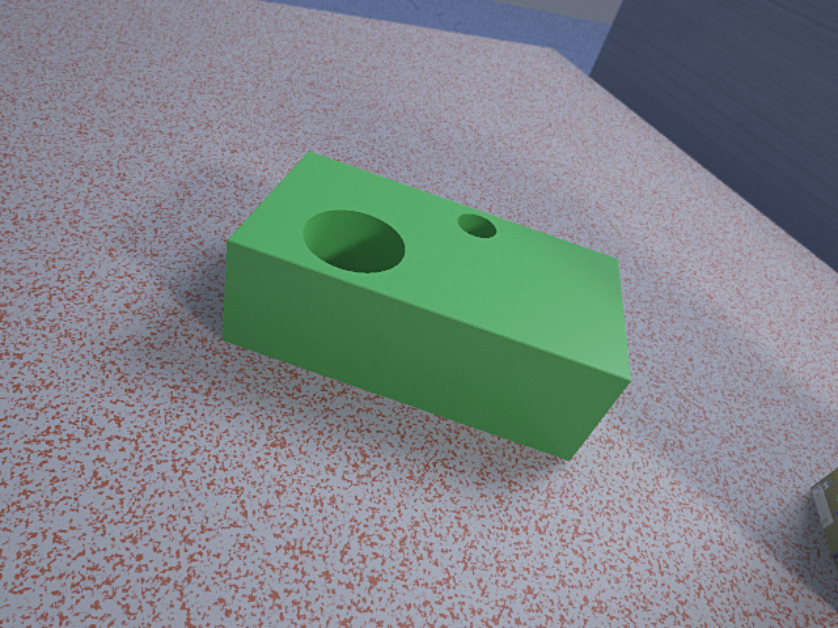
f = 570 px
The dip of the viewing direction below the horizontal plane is 40 degrees.
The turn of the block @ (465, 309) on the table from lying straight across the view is 13 degrees.
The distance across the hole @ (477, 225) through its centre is 21 mm.
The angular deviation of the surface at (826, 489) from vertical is 0 degrees.
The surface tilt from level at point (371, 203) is 0 degrees.
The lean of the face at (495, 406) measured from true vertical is 0 degrees.
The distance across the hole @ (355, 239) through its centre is 45 mm.
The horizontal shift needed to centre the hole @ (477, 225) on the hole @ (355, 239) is 68 mm.
